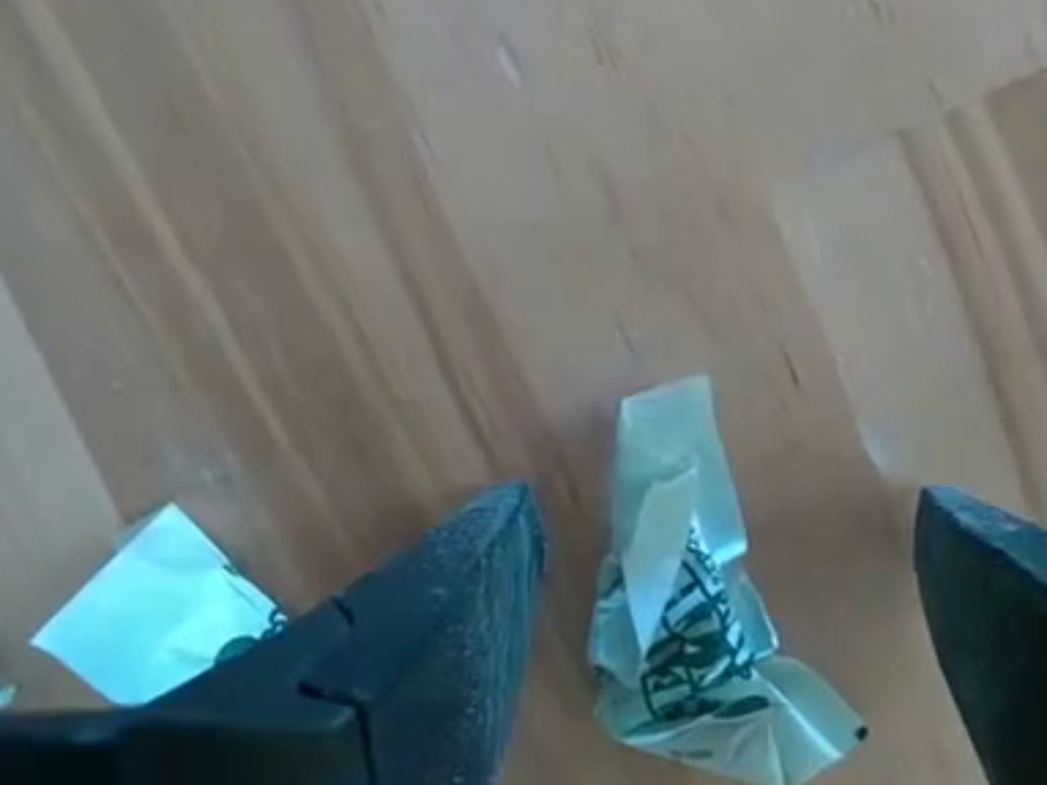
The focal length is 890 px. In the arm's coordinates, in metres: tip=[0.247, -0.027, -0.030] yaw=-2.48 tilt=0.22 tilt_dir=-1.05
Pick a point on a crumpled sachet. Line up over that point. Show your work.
Crumpled sachet: pixel (687, 608)
Spot straight below the gripper: (737, 520)
Gap right in the image: about -0.007 m
Gap up in the image: about -0.004 m
Image right, in the arm's axes = (cos(yaw), sin(yaw)) = (cos(-2.48), sin(-2.48)) = (-0.789, -0.614)
Image up, in the arm's axes = (-sin(yaw), cos(yaw)) = (0.614, -0.789)
Move = gap right * image right + gap up * image up = -0.007 * (-0.789, -0.614) + (-0.004) * (0.614, -0.789) = (0.003, 0.007) m
Target = tip + move = (0.247, -0.027) + (0.003, 0.007) = (0.250, -0.020) m
Distance to move = sqrt(0.003^2 + 0.007^2) = 0.008 m
Lined up before moving (within 0.02 m)? 0.008 < 0.02, so yes
